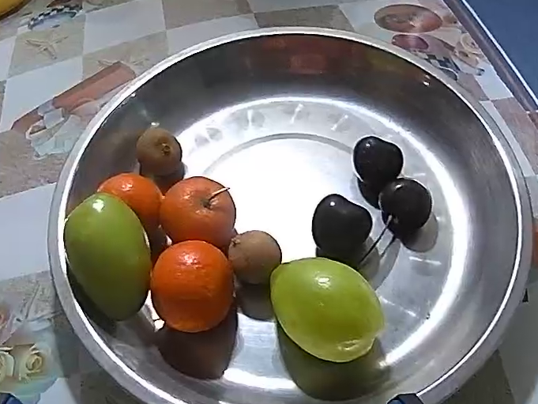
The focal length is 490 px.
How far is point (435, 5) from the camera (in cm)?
30.0
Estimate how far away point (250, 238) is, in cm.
21.4
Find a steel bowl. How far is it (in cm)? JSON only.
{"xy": [266, 114], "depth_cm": 27.5}
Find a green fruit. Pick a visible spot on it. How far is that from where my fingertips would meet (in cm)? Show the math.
Where the fingertips would meet: at (204, 400), depth ~ 12.9 cm
Green fruit: at (328, 310), depth ~ 18.2 cm
Forward = object depth - fingertip depth = 18.2 - 12.9 = 5.3 cm
Right of the fingertips ~ 4.8 cm
Down from the fingertips ~ -2.0 cm
Distance = sqrt(forward**2 + right**2 + down**2) = sqrt(5.3**2 + 4.8**2 + (-2.0)**2) = 7.4 cm
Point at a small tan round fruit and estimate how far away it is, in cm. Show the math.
Position in the image: (253, 253)
Edges: (247, 232), (264, 284)
Apparent size = sqrt((264 - 247)**2 + (284 - 232)**2) = 55 px
Real size ~ 2.4 cm
Distance from the camera = focal length * real size / apparent size = 490 * 2.4 / 55 = 21.4 cm
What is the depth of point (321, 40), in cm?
25.7
